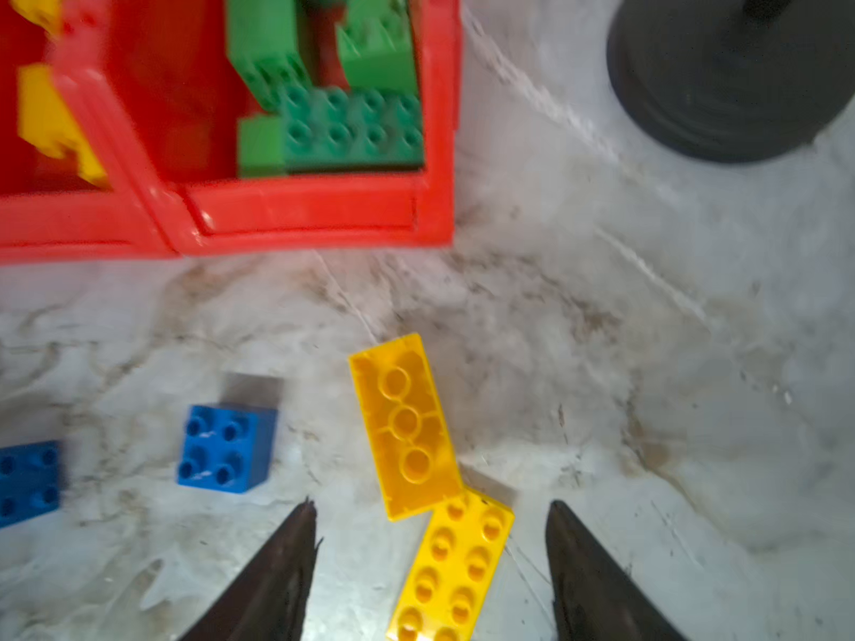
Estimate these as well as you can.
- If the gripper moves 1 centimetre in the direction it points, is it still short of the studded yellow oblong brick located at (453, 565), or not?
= Yes.
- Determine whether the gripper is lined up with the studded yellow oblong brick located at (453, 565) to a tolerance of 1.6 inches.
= No.
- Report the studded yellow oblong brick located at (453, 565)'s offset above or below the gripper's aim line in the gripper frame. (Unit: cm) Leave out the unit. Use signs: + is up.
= -6.5
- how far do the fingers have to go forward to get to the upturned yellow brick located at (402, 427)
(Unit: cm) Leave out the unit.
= 5.1
